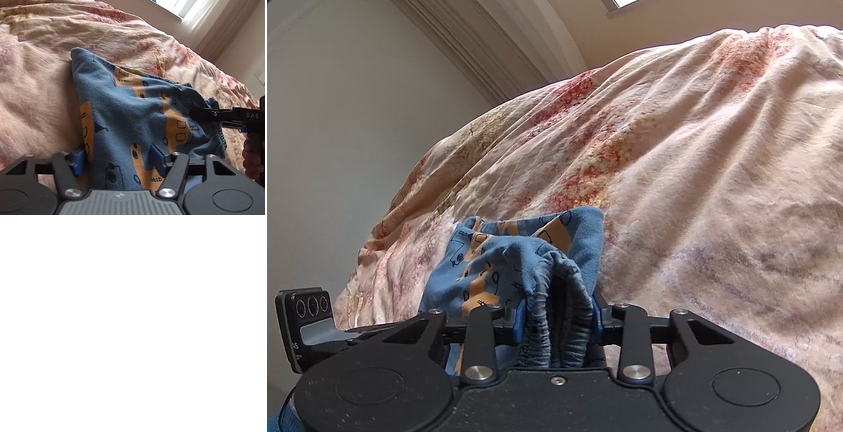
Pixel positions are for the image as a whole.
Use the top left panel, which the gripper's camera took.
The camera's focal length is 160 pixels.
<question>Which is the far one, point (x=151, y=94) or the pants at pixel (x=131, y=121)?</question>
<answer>point (x=151, y=94)</answer>
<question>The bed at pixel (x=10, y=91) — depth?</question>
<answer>124 millimetres</answer>
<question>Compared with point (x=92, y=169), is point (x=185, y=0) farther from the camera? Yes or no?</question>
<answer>yes</answer>
